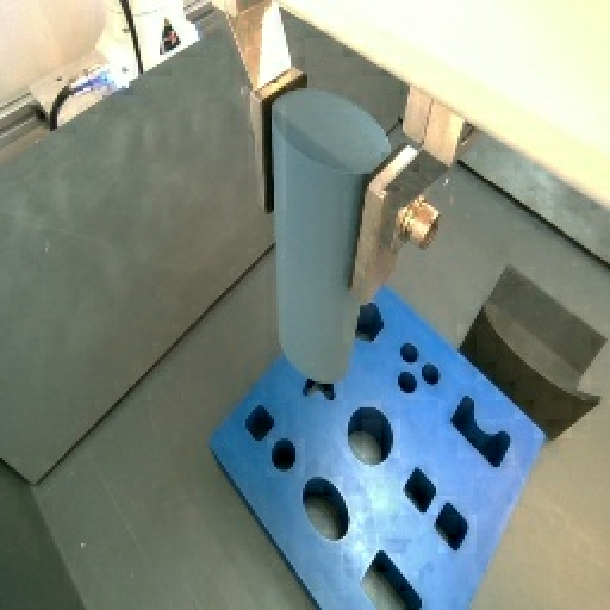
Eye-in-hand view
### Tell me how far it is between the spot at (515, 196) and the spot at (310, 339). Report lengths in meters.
~0.520 m

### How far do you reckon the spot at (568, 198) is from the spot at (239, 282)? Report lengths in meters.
~0.499 m

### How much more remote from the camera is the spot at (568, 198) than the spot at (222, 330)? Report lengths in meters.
~0.091 m

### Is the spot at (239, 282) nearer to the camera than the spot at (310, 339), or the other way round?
the spot at (310, 339)

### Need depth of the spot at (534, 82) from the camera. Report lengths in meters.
~0.063 m

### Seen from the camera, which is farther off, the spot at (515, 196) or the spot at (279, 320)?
the spot at (515, 196)

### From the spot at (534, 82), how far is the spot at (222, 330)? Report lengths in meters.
~0.427 m

